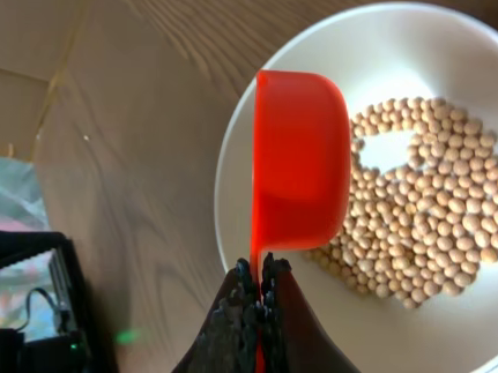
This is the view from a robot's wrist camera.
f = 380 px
(1) How big is the scoop along its longest side, in millimetres?
Solution: 51 millimeters end to end.
(2) If you measured from the camera, would the bowl at pixel column 394, row 50 or the scoop be closer?
Solution: Looks like the scoop.
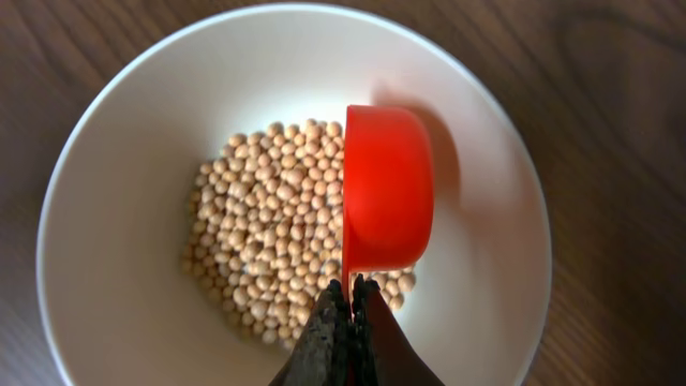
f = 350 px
(3) If you measured from the camera, would the scoop or the bowl be closer?
Solution: Looks like the scoop.
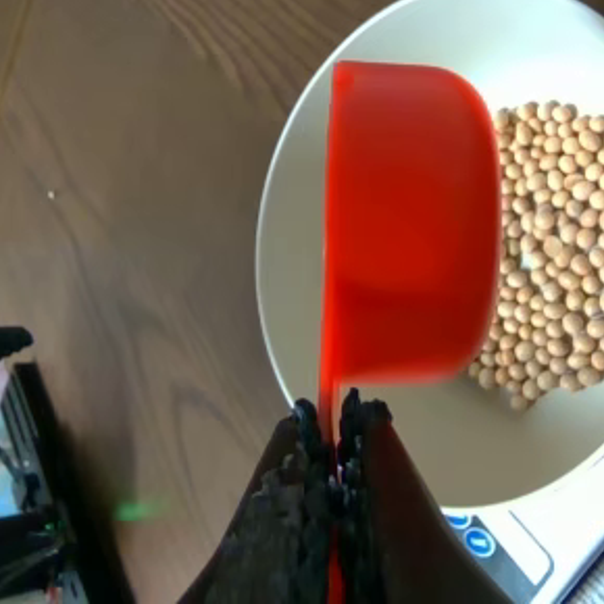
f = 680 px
(4) If you measured from the camera, would the scoop or the scale be closer?
Solution: Looks like the scoop.
